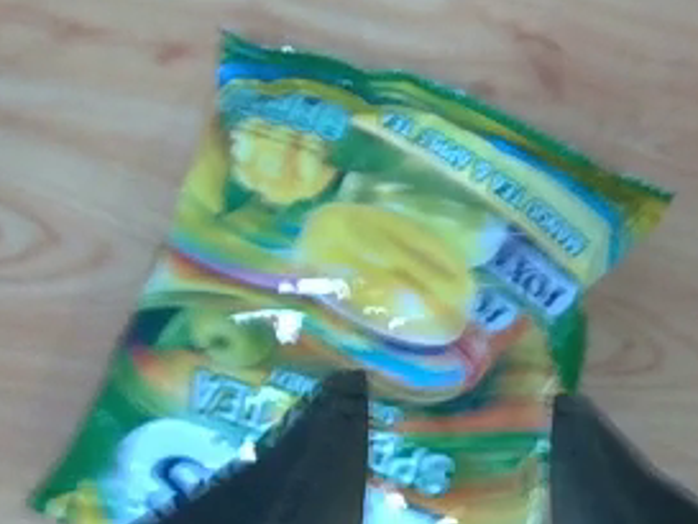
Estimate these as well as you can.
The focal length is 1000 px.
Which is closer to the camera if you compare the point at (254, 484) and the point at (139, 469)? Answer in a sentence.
The nearer one is the point at (254, 484).
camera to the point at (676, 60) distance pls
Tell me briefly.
Roughly 30.2 cm.
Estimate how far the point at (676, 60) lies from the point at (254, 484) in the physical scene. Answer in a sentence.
It comes to 24.1 cm.
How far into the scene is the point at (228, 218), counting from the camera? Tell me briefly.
Approximately 28.1 cm.
